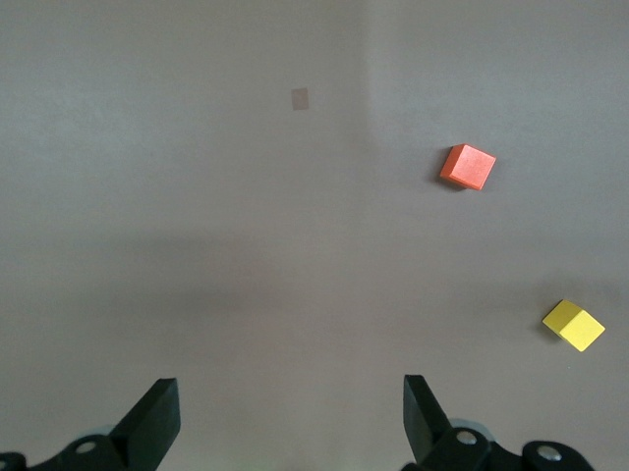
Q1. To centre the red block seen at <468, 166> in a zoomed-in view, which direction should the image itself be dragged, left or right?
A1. Left.

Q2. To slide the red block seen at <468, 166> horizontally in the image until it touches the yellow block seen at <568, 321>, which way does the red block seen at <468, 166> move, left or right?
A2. Right.

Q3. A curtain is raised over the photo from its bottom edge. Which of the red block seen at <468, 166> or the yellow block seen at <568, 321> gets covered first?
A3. The yellow block.

